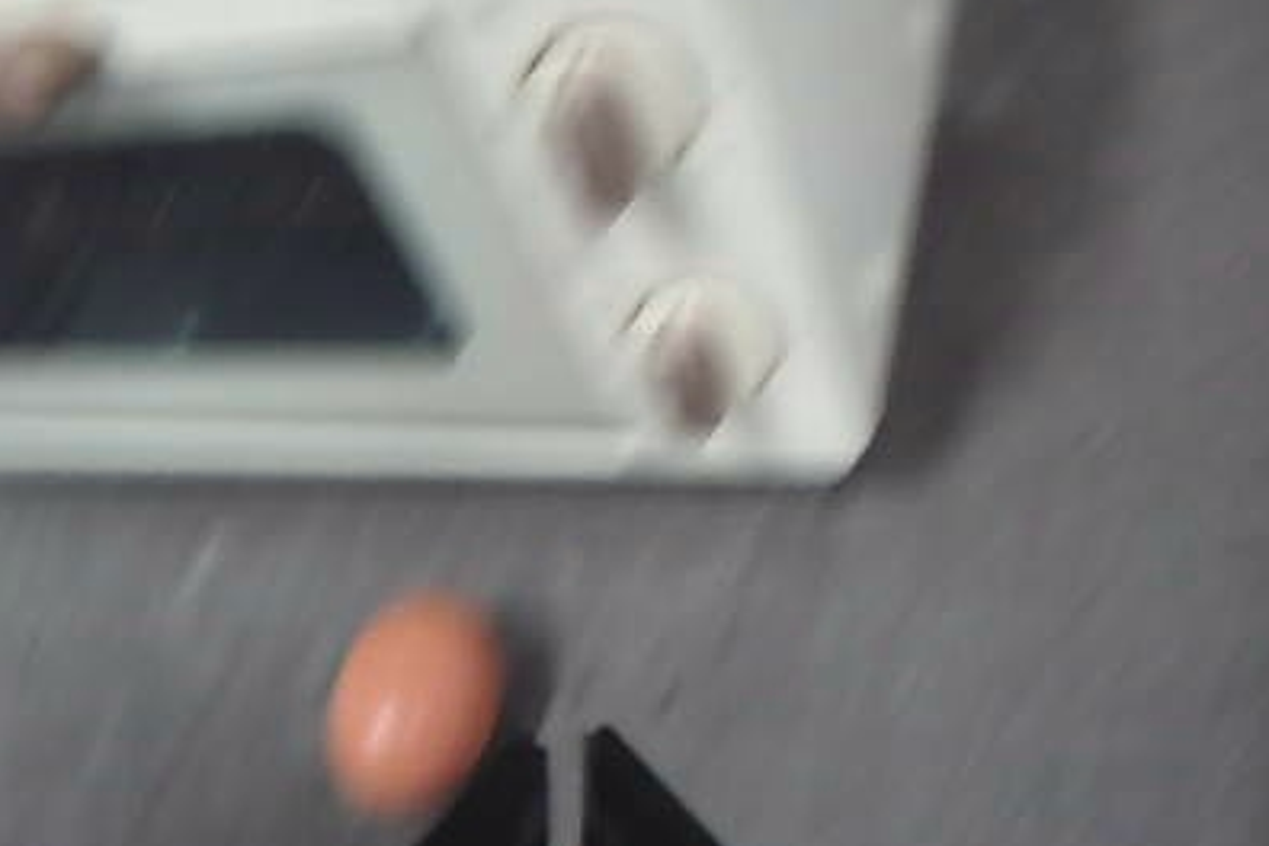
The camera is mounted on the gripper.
Operator: Give the depth of the egg seen at (414, 706) relative to the camera. In cm, please. Answer in a sentence.
Robot: That's 36.1 centimetres.
Operator: Length of the egg seen at (414, 706)? In cm, please. Tell me briefly.
Robot: Around 6.0 centimetres long.
Operator: For a two-finger grasp, how wide is the egg seen at (414, 706)? In cm, please. Tell me briefly.
Robot: About 4.3 centimetres across.
